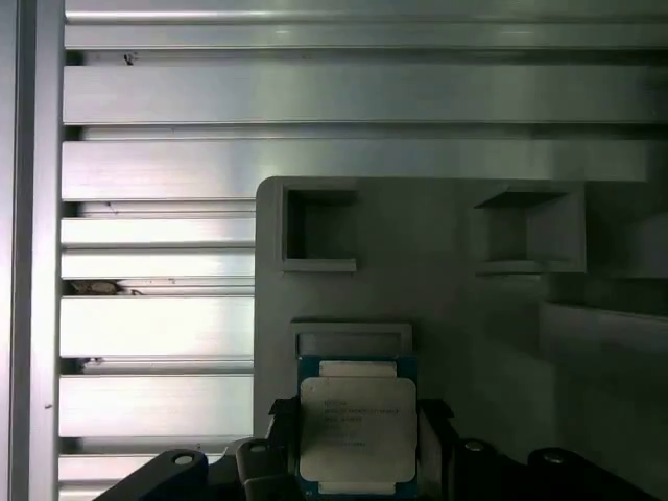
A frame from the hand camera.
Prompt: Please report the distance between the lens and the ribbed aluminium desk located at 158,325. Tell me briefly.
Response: Estimated at 8.2 in.

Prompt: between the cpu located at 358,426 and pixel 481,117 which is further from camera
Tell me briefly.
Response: Pixel 481,117, I'd say.

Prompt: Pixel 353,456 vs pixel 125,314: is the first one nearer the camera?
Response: yes

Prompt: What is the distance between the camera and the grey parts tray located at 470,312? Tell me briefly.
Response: Approximately 8.0 in.

